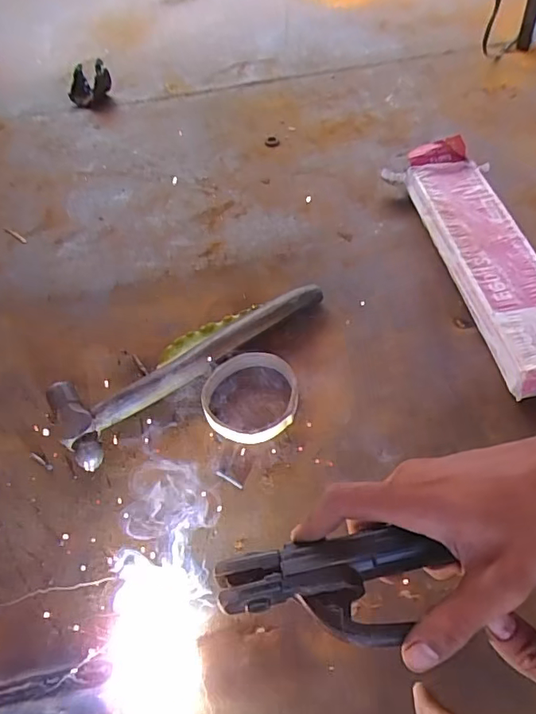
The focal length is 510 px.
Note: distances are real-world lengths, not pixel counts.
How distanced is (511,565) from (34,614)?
0.331m

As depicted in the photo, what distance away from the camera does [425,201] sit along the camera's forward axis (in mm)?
578

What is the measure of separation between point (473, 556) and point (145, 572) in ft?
0.772

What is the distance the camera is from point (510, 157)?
67.5 cm

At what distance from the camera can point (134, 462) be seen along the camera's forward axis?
449mm

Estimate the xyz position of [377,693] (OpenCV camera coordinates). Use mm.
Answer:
(72, 222, 334)

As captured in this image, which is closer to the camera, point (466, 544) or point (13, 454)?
point (466, 544)

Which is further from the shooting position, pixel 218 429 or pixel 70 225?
pixel 70 225

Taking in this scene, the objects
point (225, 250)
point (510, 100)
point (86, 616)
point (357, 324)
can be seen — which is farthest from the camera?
point (510, 100)

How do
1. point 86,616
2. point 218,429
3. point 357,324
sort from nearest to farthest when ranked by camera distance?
point 86,616 → point 218,429 → point 357,324

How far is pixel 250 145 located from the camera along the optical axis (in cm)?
71.5

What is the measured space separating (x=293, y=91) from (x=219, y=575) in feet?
2.441

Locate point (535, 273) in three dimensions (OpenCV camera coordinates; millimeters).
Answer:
(262, -81, 495)

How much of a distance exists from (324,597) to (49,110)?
0.824 m

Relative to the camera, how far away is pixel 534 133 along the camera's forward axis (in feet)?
2.328

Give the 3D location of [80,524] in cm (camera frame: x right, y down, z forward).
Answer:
(-15.4, 13.8, 41.6)

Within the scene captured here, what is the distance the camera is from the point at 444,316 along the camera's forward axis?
51.9 centimetres

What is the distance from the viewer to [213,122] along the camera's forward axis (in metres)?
0.753

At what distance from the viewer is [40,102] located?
813mm

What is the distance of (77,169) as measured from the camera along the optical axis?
2.304 ft

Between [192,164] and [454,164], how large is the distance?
34.0cm

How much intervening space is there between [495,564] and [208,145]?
65.3 centimetres

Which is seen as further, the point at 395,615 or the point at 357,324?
the point at 357,324
